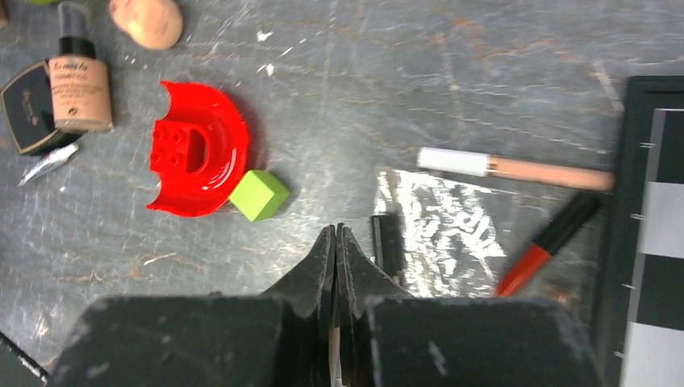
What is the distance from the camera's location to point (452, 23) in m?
0.213

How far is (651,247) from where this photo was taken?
0.561 feet

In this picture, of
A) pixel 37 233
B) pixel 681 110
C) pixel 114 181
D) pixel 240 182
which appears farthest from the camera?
pixel 37 233

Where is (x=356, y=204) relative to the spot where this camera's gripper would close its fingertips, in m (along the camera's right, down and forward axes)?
(0.012, -0.010, 0.084)

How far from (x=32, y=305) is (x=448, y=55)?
0.414 m

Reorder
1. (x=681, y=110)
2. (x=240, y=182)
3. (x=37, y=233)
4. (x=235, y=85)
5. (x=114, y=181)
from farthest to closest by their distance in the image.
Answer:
(x=37, y=233), (x=114, y=181), (x=235, y=85), (x=240, y=182), (x=681, y=110)

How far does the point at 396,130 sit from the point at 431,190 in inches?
1.75

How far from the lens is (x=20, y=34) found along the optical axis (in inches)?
12.46

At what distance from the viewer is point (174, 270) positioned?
27.5cm

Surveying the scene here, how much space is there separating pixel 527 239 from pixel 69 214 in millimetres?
364

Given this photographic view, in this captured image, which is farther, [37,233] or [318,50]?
[37,233]

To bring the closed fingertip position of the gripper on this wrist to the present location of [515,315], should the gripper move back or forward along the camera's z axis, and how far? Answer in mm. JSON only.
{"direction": "back", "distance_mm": 116}

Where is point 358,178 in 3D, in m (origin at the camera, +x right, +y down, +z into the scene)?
(0.012, -0.011, 0.232)

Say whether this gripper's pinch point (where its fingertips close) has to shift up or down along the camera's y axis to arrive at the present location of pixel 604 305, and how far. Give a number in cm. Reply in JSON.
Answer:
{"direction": "down", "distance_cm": 4.0}

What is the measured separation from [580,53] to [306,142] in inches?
6.73

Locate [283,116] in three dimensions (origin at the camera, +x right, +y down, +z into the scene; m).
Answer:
(-0.040, -0.055, 0.246)

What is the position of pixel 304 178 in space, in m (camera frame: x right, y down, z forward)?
(-0.025, -0.011, 0.243)

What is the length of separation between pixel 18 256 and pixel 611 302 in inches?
18.33

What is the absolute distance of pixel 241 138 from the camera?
238mm

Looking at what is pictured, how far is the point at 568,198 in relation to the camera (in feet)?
0.651

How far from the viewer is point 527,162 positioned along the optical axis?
0.643 feet

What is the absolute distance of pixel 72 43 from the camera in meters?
0.263

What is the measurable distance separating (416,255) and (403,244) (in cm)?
1.0

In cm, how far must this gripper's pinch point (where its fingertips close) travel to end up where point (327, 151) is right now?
10.0

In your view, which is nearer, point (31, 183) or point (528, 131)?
point (528, 131)

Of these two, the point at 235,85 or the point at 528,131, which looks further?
the point at 235,85

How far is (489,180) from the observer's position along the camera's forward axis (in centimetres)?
21.0
